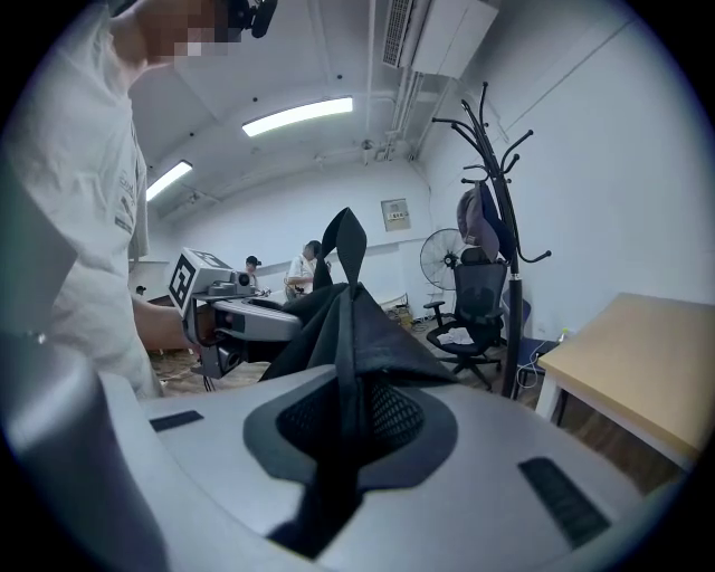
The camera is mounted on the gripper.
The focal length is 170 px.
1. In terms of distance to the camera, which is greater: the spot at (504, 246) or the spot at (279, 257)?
spot at (279, 257)
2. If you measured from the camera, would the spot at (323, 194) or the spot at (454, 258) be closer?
spot at (454, 258)
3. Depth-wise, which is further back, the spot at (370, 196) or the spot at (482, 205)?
spot at (370, 196)
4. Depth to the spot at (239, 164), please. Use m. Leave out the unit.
2.15
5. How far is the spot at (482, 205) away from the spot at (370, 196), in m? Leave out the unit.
2.62
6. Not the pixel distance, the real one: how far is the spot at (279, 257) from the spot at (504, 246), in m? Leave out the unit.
3.02
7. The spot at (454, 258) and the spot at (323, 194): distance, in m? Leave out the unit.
2.34
